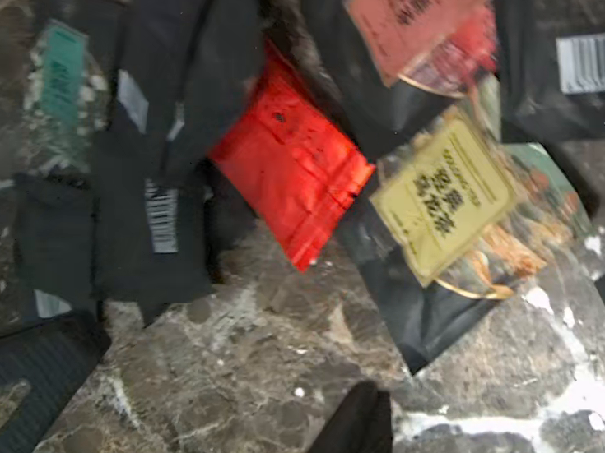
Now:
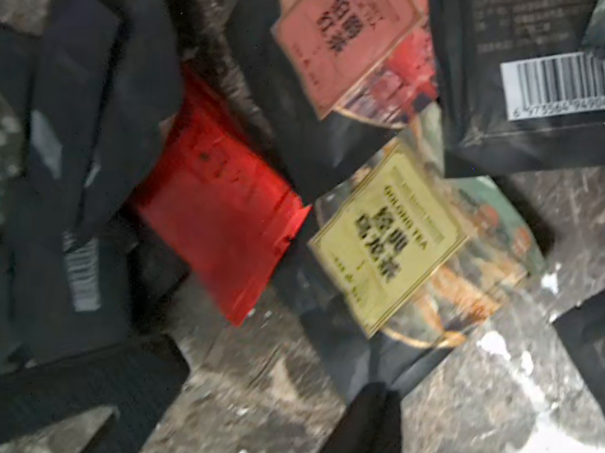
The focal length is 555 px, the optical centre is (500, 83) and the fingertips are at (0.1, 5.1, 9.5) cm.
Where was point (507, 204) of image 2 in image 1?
[556, 170]
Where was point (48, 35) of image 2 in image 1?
[136, 3]
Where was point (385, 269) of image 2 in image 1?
[441, 225]
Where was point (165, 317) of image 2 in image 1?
[234, 263]
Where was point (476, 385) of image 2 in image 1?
[520, 335]
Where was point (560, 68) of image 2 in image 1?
out of view
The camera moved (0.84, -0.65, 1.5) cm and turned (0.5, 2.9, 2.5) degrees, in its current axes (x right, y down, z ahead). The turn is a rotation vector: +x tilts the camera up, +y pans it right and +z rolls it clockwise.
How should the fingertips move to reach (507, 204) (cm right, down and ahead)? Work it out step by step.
Match in image 1: (556, 170)
Lens distortion: small
Without the rotation = (556, 170) rotated by (-0.5, -2.9, -2.5) degrees = (532, 173)
Shift in y = 173 − 204 = -31 px
Pixels from centre = 173 − 83 = 90 px
Depth = (focal length × move down − pixels from centre × move ahead) / shift = (555 × (-0.65) − 90 × 1.5) / (-31) = (-360.75 − 135) / (-31) = -495.75 / (-31) = 16.0 cm
Right of the camera ≈ 0.2 cm
Down from the camera ≈ 3.2 cm
From the fingertips = (right, down, depth) − fingertips = (0.2, 3.2, 16.0) − (0.1, 5.1, 9.5) = (0.1, -1.9, 6.5) cm
Is that point where the fingertips would close? no
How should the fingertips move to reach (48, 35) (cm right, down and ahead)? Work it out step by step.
Match in image 1: (136, 3)
Lens distortion: small
Without the rotation = (136, 3) rotated by (-0.5, -2.9, -2.5) degrees = (92, 22)
Shift in x = 92 − 48 = 44 px
Pixels from centre = 92 − 500 = -408 px
Depth = (focal length × move right − pixels from centre × move ahead) / shift = (555 × 0.84 − (-408) × 1.5) / 44 = (466.2 − (-612)) / 44 = 1078.2 / 44 = 24.5 cm
Right of the camera ≈ -20.1 cm
Down from the camera ≈ -2.0 cm
From the fingertips = (right, down, depth) − fingertips = (-20.1, -2.0, 24.5) − (0.1, 5.1, 9.5) = (-20.2, -7.1, 15.0) cm
Is that point where the fingertips would close? no
